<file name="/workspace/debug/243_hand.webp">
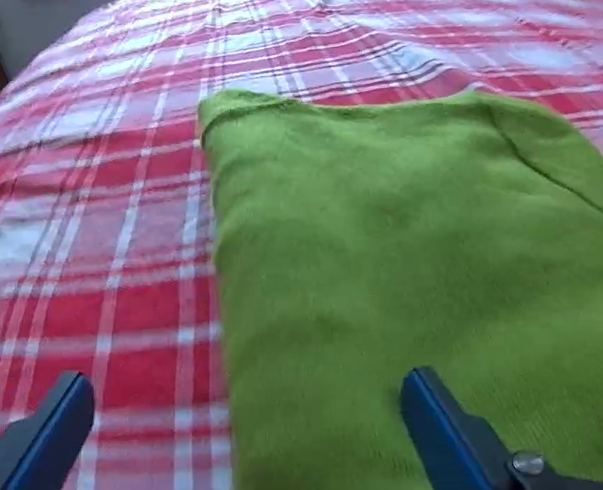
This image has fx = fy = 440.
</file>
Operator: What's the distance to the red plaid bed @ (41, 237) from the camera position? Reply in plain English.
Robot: It's about 23.9 cm away.
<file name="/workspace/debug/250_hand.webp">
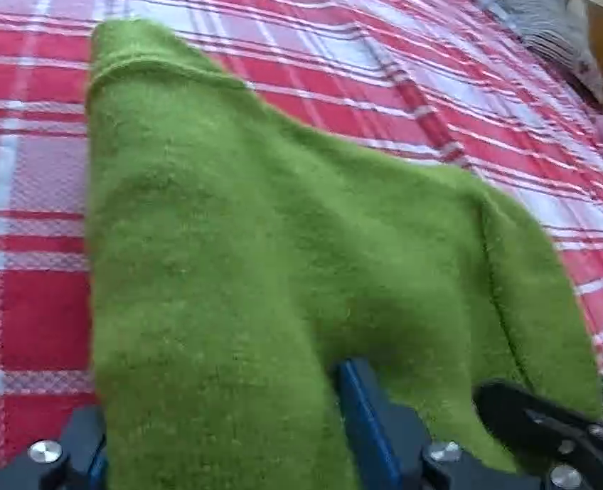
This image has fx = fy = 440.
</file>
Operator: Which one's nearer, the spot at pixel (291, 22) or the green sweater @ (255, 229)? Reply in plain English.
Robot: The green sweater @ (255, 229).
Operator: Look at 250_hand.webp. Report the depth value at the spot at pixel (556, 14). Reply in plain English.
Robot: Its depth is about 118.6 cm.
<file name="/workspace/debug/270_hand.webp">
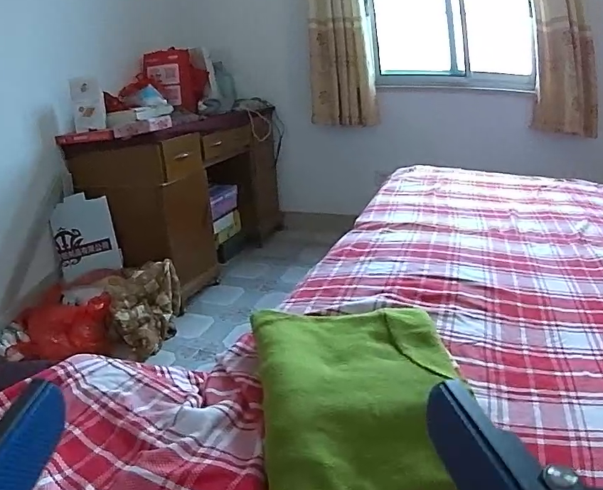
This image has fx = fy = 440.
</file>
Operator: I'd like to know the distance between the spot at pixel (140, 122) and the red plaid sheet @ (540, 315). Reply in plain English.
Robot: Just about 148.9 cm.
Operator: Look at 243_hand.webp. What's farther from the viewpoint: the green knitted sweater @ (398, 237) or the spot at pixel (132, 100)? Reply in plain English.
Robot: The spot at pixel (132, 100) is farther.
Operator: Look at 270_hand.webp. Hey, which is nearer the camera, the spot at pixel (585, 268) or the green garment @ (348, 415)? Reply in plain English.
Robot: Closer: the green garment @ (348, 415)
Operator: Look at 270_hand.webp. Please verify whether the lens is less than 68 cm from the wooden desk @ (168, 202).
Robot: no
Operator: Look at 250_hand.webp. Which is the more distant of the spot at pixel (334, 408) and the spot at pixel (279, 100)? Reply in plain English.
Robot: The spot at pixel (279, 100) is further away.
